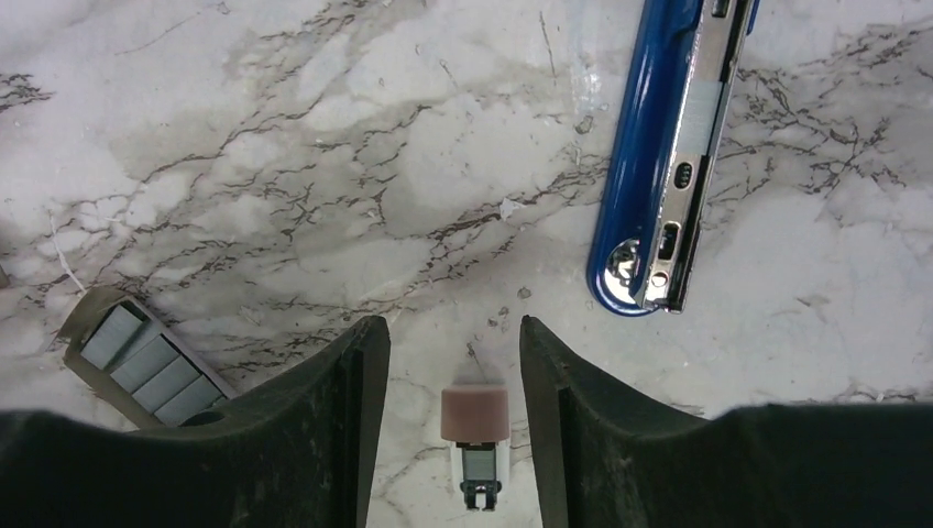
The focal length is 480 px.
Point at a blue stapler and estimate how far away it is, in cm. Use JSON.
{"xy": [694, 30], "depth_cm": 15.4}
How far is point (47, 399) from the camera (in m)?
0.228
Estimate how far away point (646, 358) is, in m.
0.212
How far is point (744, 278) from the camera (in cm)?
20.1
